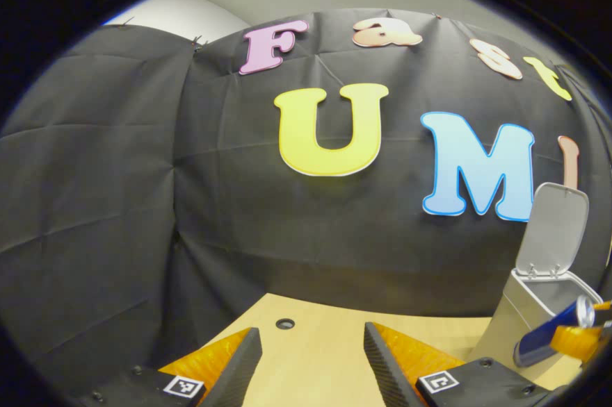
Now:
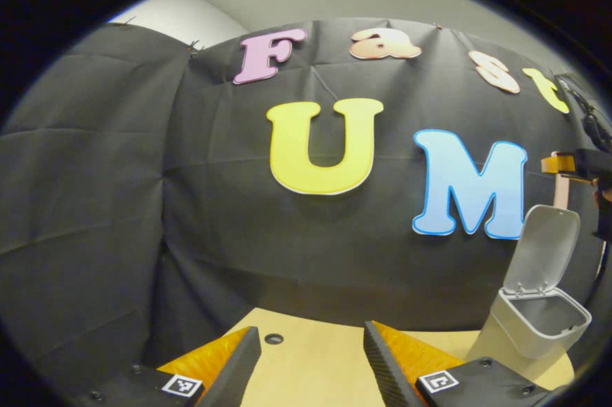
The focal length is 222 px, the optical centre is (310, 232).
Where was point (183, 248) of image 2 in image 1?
[195, 235]
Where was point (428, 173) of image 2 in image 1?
[436, 153]
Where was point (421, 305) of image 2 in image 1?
[433, 289]
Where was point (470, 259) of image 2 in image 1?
[481, 240]
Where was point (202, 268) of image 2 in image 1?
[214, 255]
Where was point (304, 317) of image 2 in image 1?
[316, 301]
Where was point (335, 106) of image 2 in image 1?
[341, 91]
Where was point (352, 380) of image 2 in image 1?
[363, 365]
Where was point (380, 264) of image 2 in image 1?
[391, 247]
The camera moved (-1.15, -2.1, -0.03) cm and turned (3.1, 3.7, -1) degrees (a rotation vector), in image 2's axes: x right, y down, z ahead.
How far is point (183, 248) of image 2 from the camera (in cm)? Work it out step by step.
In image 1: (195, 235)
Lens distortion: too large to triangulate
Depth ≈ 81.9 cm
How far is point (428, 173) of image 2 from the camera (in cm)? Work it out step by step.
In image 1: (436, 153)
Lens distortion: too large to triangulate
Depth ≈ 52.5 cm
